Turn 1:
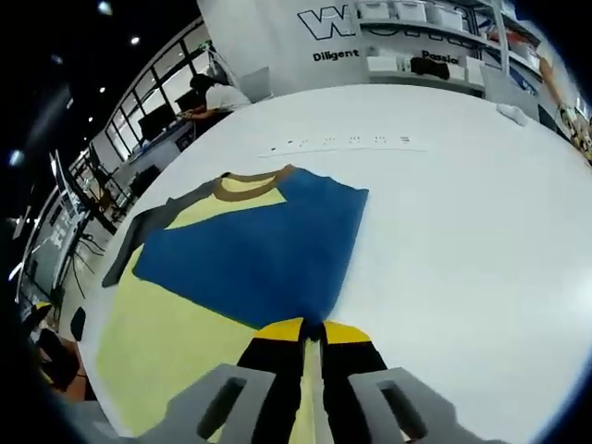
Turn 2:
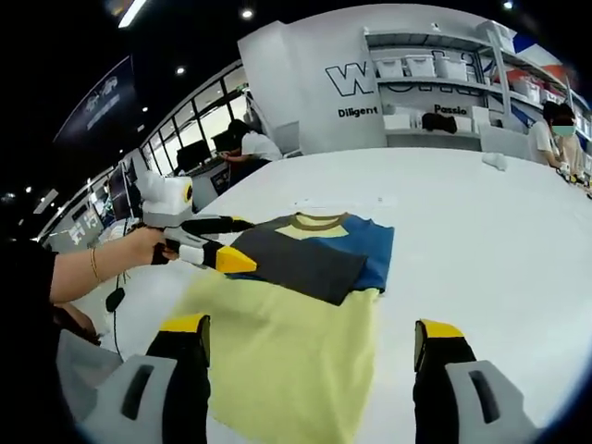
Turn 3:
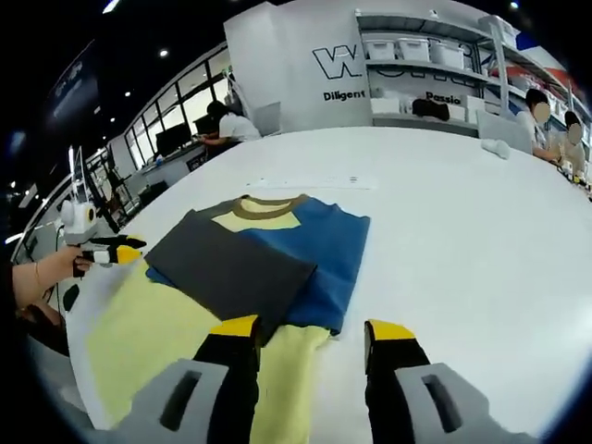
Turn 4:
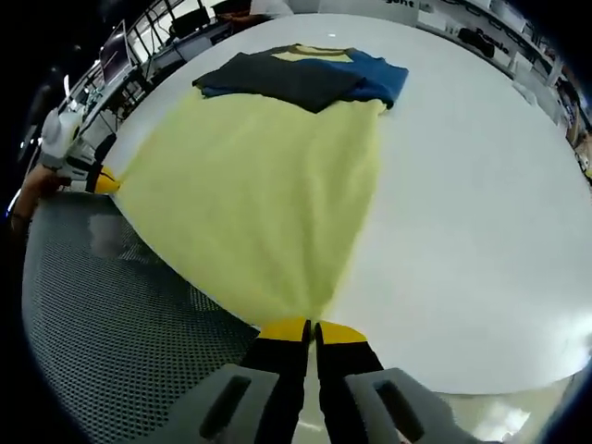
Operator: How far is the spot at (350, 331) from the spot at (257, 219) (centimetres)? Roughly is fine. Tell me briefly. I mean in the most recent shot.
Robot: About 10 cm, straight-line.
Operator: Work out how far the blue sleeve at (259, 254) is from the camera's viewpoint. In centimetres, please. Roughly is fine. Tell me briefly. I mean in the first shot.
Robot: 18 cm from the camera.
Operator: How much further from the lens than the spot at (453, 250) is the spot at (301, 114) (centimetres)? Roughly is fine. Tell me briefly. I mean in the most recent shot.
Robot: Approximately 6 cm.
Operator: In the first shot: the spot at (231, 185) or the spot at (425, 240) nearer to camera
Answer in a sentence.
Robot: The closer one is the spot at (425, 240).
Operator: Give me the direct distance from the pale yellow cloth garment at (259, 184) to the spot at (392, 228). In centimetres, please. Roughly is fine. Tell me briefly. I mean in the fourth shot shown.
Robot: Straight line: 11 cm.
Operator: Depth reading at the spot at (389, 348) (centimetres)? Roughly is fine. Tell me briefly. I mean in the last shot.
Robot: About 11 cm from the camera.
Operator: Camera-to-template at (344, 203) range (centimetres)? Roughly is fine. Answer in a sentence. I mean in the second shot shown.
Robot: I'd say 48 cm.
